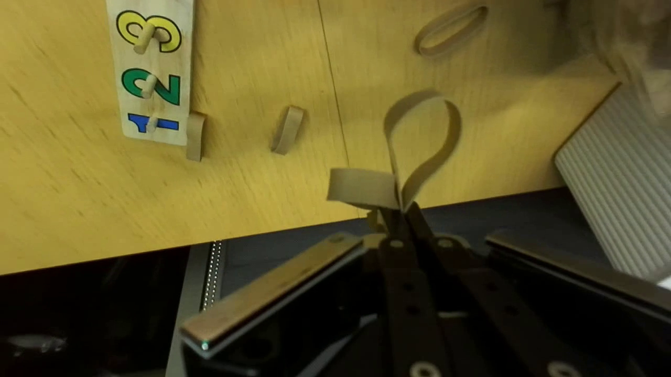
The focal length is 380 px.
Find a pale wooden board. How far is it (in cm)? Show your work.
Position in the image: (166, 63)
Opposite edges: (114, 72), (191, 72)
Apparent span = 191 - 114 = 77 px
Physical span: about 5.5 cm
Distance from the camera = focal length * physical span / apparent span = 380 * 5.5 / 77 = 27.1 cm
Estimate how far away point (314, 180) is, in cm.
40.2
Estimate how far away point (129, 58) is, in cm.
27.7
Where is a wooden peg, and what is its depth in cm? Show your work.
Position in the image: (145, 37)
Opposite edges: (137, 52), (152, 23)
Apparent span = sqrt((152 - 137)^2 + (52 - 23)^2) = 33 px
Physical span: about 2.2 cm
Distance from the camera = focal length * physical span / apparent span = 380 * 2.2 / 33 = 25.3 cm
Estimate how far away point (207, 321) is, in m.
0.089
